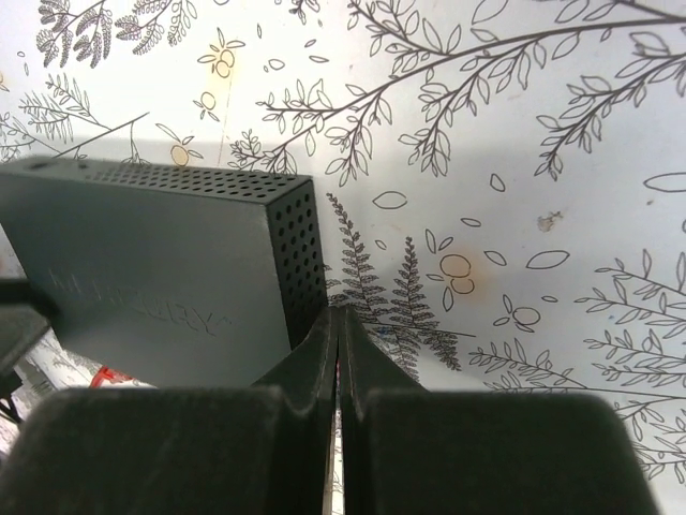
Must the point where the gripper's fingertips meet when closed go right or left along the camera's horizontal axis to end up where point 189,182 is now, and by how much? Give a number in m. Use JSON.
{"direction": "left", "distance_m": 0.049}

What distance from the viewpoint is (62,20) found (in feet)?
0.494

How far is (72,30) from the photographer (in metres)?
0.151

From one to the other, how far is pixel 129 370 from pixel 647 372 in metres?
0.208

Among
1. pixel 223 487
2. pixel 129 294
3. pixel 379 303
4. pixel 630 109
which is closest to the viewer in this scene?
pixel 223 487

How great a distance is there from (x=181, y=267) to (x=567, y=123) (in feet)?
0.400

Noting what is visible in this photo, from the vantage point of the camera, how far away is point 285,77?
0.393 ft

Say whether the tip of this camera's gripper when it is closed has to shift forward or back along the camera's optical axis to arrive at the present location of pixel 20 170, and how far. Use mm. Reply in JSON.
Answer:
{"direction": "forward", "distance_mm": 23}

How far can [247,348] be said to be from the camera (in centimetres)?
14.8

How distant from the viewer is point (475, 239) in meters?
0.116

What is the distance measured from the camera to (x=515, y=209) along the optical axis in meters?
0.107

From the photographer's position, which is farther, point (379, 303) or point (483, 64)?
point (379, 303)

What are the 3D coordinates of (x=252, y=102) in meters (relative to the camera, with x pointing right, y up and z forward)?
(-0.028, 0.049, 0.129)

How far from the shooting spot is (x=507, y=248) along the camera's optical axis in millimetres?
113

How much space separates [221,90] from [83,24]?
0.205 ft

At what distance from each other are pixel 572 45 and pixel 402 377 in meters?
0.077

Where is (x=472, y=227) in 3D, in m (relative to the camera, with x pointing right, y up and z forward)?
(0.035, 0.009, 0.115)

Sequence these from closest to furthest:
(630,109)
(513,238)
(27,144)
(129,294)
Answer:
(630,109) < (513,238) < (129,294) < (27,144)

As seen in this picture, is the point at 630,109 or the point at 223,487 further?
the point at 630,109

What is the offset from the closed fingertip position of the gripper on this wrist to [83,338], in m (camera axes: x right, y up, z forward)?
(-0.130, -0.019, 0.062)

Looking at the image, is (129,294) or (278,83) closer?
(278,83)

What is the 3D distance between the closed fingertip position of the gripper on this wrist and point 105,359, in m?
0.136

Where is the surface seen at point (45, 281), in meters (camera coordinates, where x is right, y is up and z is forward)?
(-0.143, -0.009, 0.200)

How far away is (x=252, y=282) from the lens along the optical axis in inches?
5.17

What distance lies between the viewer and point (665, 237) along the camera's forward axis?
0.309ft

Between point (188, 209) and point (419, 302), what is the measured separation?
0.078 meters

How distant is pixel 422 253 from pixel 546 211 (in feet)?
0.118
